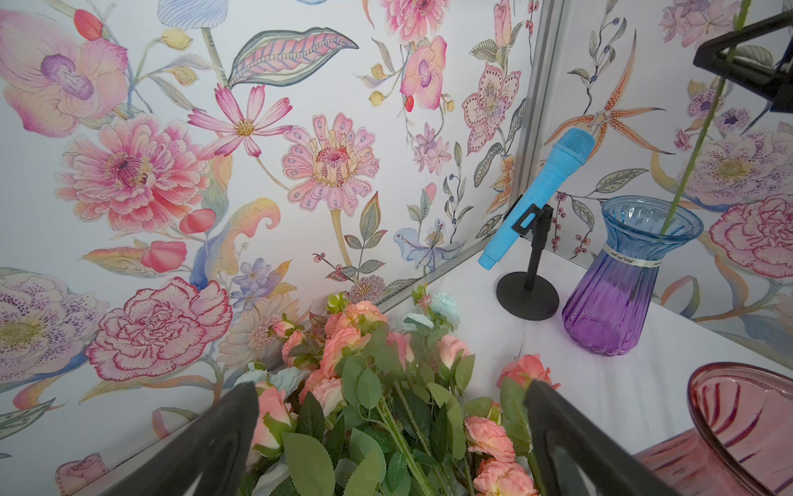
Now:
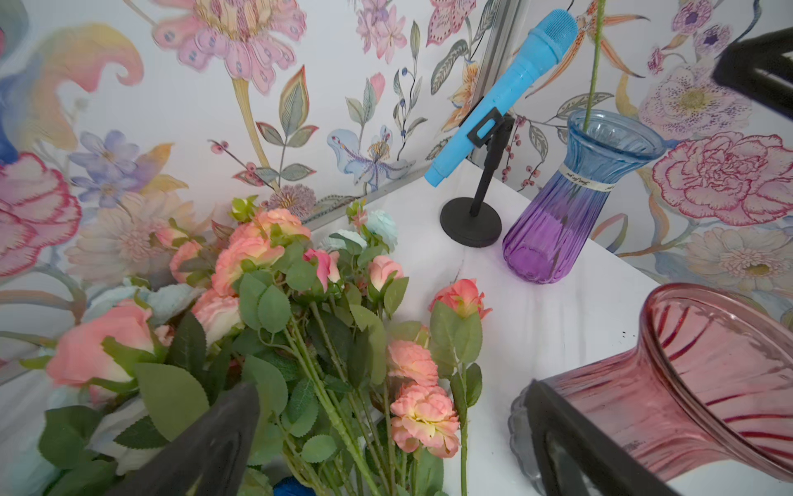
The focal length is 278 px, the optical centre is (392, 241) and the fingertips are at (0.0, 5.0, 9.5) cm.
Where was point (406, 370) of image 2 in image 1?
[484, 446]
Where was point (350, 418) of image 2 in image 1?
[438, 492]
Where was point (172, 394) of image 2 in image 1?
[308, 459]
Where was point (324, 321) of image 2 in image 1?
[405, 398]
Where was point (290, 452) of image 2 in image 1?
out of view
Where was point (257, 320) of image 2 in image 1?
[356, 398]
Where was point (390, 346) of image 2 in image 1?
[467, 422]
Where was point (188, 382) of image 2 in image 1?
[319, 449]
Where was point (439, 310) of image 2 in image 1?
[507, 386]
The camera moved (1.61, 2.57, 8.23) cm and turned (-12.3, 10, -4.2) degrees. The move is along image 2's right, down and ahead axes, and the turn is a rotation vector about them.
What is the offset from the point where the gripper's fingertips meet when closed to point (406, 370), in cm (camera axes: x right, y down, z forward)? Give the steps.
Match in image 1: (484, 446)
Lens distortion: small
Without the rotation = (484, 446) rotated by (12.3, -10, 4.2) degrees = (414, 364)
Shift in x = 414 − 406 = 8 px, too small to triangulate
Estimated depth ≈ 27.7 cm
Right of the camera ≈ 1.4 cm
Down from the camera ≈ 12.0 cm
Offset = (right, down, depth) − fingertips = (1.4, 12.0, 27.7) − (0.0, 5.0, 9.5) = (1.4, 7.0, 18.2) cm
If I closed now, would that point be between the fingertips? no
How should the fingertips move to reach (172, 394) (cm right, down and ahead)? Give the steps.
Match in image 1: (308, 459)
Lens distortion: small
Without the rotation = (308, 459) rotated by (12.3, -10, 4.2) degrees = (253, 379)
Shift in x = 253 − 172 = 81 px
Pixels from centre = 253 − 392 = -139 px
Depth = (focal length × move right − pixels from centre × move ahead) ÷ shift = (278 × 1.61 − (-139) × 8.23) ÷ 81 = (447.58 − (-1143.97)) ÷ 81 = 1591.55 ÷ 81 = 19.6 cm
Right of the camera ≈ -15.5 cm
Down from the camera ≈ 10.1 cm
Offset = (right, down, depth) − fingertips = (-15.5, 10.1, 19.6) − (0.0, 5.0, 9.5) = (-15.5, 5.1, 10.1) cm
If I closed now, would that point be between the fingertips? no
